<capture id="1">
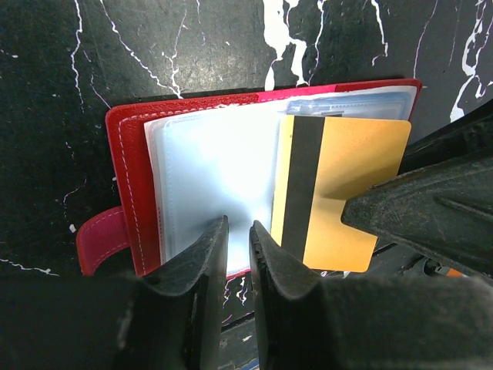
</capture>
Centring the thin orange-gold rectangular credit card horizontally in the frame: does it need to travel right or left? Left.
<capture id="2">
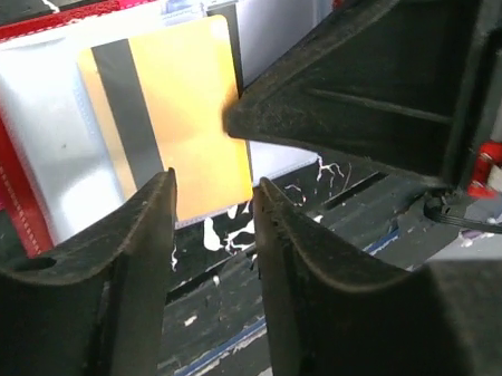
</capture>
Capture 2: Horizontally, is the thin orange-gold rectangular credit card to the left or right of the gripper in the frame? Left.
